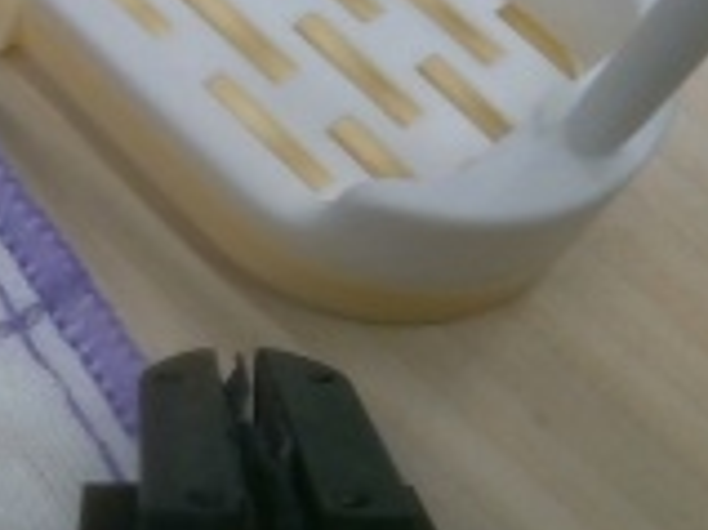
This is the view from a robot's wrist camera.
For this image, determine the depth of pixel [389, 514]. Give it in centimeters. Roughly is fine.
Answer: 7
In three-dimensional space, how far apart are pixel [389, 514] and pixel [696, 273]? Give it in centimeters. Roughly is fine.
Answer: 10
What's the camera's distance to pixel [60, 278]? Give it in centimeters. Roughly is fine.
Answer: 11
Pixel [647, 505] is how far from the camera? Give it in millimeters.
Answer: 135
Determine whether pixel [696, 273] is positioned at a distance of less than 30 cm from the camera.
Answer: yes
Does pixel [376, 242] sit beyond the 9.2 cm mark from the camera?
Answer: yes
